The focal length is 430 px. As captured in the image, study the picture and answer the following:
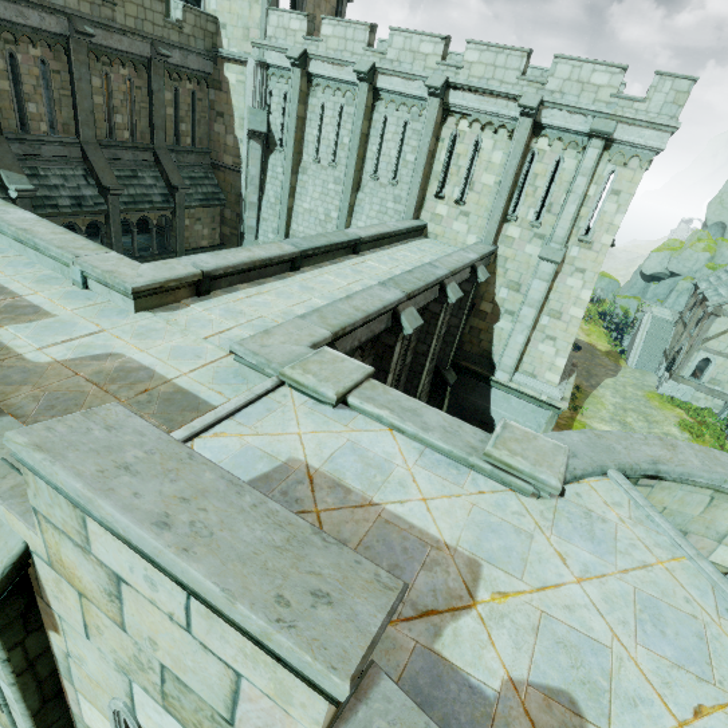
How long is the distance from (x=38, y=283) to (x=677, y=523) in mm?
12063

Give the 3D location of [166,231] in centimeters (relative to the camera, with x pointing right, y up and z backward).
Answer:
(-963, 656, -2169)

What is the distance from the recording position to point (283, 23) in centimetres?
1851

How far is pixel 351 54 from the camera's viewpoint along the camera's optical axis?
57.4 ft

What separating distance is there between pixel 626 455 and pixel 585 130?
13.1 metres

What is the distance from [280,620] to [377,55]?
20251 millimetres

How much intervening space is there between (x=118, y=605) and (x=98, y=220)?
19689 mm

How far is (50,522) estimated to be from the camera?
289 centimetres

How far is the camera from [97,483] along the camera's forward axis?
2.45m

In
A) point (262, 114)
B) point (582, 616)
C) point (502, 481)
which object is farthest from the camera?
point (262, 114)

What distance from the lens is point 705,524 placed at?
264 inches

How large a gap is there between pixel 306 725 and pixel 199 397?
15.9ft

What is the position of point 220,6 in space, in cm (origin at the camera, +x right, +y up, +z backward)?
(-645, 1630, -1971)

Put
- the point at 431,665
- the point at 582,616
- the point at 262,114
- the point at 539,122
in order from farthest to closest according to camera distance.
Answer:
the point at 262,114
the point at 539,122
the point at 582,616
the point at 431,665

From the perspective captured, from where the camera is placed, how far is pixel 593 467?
5.76 metres

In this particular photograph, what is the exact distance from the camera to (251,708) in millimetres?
2381

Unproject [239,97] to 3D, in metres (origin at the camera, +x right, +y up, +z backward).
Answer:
(-5.94, 12.89, -20.92)

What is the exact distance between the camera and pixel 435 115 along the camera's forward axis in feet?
53.7

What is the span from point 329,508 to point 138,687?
200 cm

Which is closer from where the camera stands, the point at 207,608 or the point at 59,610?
the point at 207,608

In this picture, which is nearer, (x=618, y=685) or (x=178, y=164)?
(x=618, y=685)

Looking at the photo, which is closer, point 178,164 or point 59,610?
point 59,610

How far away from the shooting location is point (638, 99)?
13319 millimetres
